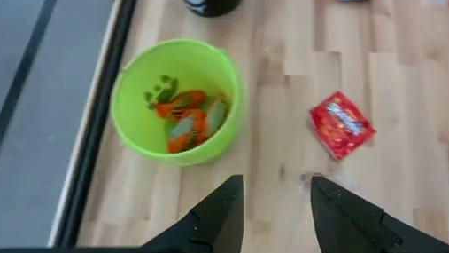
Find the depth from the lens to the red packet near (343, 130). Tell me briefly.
Looks like 40.7 cm.

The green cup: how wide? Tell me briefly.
About 15.2 cm, judging by the image.

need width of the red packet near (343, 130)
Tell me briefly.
7.3 cm wide.

